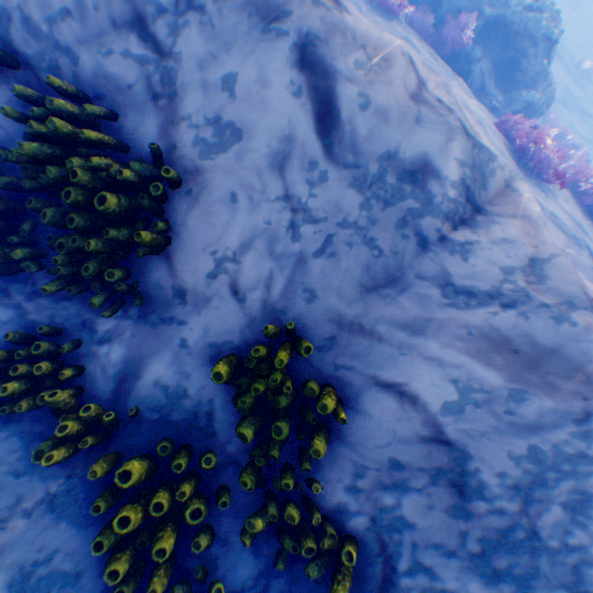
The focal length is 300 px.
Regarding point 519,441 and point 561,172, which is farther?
point 561,172

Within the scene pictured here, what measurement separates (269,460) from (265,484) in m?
0.22

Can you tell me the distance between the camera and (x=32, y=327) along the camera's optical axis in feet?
11.5

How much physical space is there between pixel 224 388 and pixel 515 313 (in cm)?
305

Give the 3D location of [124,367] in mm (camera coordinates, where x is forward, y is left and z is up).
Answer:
(3499, 1965, -814)

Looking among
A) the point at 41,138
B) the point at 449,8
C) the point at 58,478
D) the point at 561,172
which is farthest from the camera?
the point at 449,8

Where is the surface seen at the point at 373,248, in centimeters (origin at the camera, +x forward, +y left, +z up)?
(324, -82, 52)

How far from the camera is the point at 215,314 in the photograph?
10.9ft

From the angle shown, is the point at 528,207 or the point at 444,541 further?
the point at 528,207

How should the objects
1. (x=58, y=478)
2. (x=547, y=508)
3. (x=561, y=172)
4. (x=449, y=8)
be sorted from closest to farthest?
(x=547, y=508) → (x=58, y=478) → (x=561, y=172) → (x=449, y=8)

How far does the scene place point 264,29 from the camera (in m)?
3.05

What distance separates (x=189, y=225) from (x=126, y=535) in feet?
9.78

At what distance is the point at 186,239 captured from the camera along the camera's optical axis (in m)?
3.33

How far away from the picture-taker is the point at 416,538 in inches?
107

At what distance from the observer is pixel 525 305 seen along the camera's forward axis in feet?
9.68

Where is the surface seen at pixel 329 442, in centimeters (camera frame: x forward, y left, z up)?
(300, -33, -144)

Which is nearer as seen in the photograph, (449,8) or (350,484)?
(350,484)

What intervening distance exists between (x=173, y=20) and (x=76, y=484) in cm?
476

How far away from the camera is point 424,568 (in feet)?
8.86

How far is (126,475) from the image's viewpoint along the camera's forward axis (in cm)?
275

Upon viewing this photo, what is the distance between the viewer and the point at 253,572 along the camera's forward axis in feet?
9.44

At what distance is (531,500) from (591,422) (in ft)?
2.75

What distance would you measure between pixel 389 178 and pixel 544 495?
3199mm
